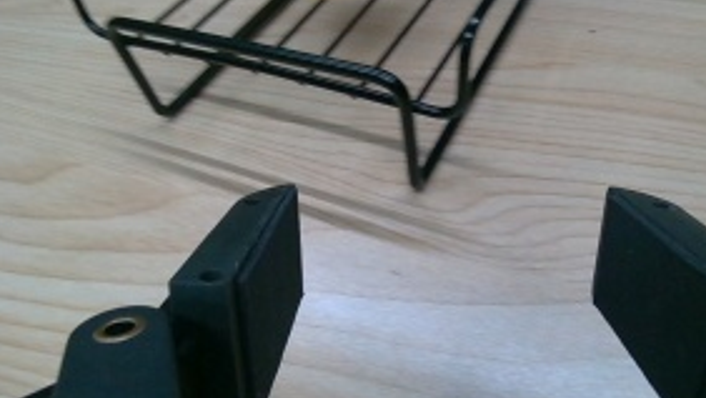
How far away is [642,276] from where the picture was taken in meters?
0.085

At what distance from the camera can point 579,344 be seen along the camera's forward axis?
5.23 inches

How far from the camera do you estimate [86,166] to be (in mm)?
209

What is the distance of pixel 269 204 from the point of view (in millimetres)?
95

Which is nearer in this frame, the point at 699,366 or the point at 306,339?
the point at 699,366

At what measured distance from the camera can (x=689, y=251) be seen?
7.5cm

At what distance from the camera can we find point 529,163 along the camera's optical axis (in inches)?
6.80

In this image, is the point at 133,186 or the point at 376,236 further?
the point at 133,186

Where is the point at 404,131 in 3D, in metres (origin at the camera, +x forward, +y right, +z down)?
(0.151, 0.015, -0.019)

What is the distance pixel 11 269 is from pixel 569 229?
175 mm

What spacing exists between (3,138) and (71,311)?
10.0cm

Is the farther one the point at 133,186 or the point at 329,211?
the point at 133,186

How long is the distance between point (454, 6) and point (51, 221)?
180 mm

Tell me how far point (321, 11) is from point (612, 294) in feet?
0.649

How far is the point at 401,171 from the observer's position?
0.180 m

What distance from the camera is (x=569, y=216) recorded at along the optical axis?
0.158 meters

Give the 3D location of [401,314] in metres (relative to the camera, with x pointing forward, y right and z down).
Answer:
(0.147, 0.014, 0.031)
